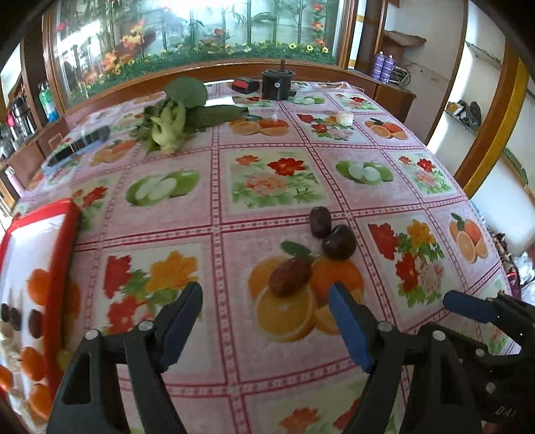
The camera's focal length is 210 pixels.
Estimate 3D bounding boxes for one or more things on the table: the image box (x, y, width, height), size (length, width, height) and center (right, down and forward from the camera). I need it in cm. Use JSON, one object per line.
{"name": "brown date fruit", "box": [268, 257, 44, 39], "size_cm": [3.2, 2.0, 1.5], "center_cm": [1.6, 4.2, 13.6]}
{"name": "brown date fruit", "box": [322, 224, 34, 36], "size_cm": [2.5, 2.2, 2.0], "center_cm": [5.6, 2.3, 15.1]}

